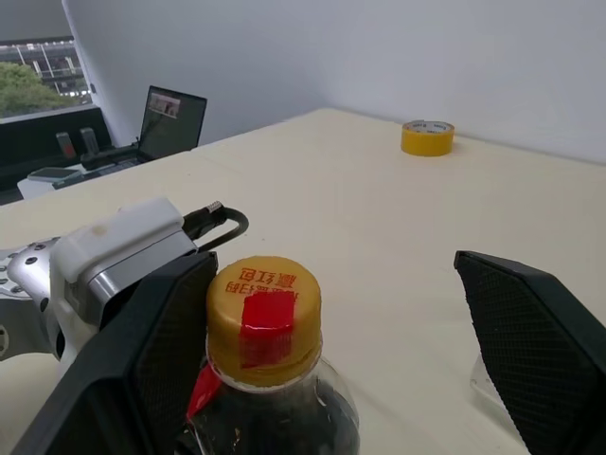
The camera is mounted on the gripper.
In camera coordinates, the red label strip at (x=260, y=316) has a depth of 84 millimetres.
The range from the camera to pixel (x=207, y=338) is 89 millimetres.
The distance from the red label strip at (x=260, y=316) to pixel (x=207, y=338) is 16 millimetres.
The distance from the camera to pixel (x=524, y=321) comes out to 73 millimetres.
Judging by eye, pixel (x=447, y=400) is 256 millimetres from the camera.
The picture puts pixel (x=255, y=298) at a depth of 88 millimetres.
Between pixel (x=473, y=403) and pixel (x=447, y=400), the distance is 17 millimetres.
In this image, the depth of pixel (x=570, y=332) is roughly 63 millimetres.
